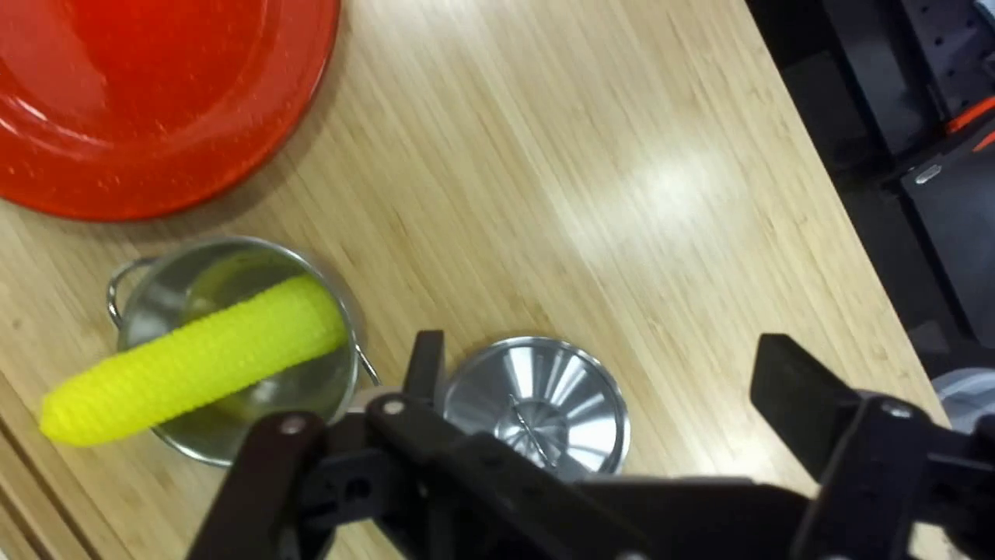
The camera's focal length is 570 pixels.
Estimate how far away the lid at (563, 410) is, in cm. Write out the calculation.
True size: about 11.2 cm
Opposite edges: (464, 361), (628, 442)
Size in pixels = sqrt((628 - 464)^2 + (442 - 361)^2) = 183 px
Distance from the camera = focal length * true size / size in pixels = 570 * 11.2 / 183 = 34.9 cm
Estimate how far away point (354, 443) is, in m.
0.112
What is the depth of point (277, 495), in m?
0.089
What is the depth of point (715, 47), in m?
0.327
